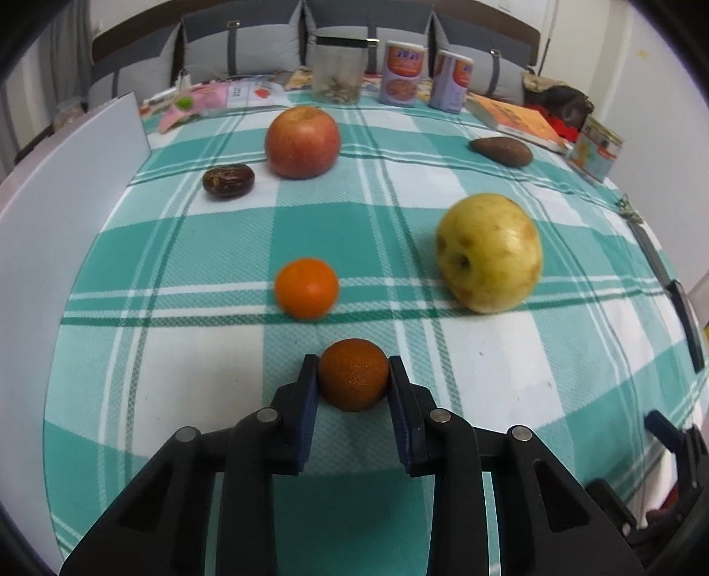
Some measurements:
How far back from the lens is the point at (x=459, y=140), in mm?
About 312 millimetres.
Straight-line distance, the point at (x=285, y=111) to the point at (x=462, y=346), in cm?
About 22.5 centimetres.
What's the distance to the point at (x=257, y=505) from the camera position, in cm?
About 4.2 centimetres.
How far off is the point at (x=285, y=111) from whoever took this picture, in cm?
About 19.2 centimetres.
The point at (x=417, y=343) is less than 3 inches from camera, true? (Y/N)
N.
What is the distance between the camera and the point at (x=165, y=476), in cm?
About 4.7 centimetres.
